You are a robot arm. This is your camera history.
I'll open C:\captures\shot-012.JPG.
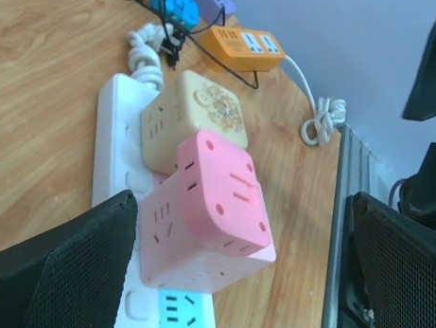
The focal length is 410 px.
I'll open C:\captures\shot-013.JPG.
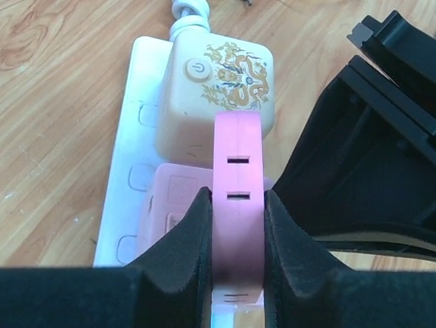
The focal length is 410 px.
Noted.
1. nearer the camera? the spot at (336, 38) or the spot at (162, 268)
the spot at (162, 268)
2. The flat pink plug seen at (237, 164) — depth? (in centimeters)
13.3 cm
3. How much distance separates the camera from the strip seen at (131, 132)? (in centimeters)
25.1 cm
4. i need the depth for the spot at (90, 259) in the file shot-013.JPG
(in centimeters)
24.7 cm
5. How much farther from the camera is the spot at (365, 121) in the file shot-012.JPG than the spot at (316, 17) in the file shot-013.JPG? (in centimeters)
34.9 cm
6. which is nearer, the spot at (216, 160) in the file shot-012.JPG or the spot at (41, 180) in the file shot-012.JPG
the spot at (216, 160) in the file shot-012.JPG
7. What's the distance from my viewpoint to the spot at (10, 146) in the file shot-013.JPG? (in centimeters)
25.8 cm
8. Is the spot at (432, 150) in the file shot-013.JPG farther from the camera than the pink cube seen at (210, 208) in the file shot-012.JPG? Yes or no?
no
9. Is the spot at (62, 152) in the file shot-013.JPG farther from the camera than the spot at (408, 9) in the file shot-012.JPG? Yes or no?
no
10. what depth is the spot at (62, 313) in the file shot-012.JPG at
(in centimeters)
9.3 cm
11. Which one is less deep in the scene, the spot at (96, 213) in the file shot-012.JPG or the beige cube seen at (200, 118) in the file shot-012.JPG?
the spot at (96, 213) in the file shot-012.JPG
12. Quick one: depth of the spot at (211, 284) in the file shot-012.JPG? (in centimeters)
26.5 cm
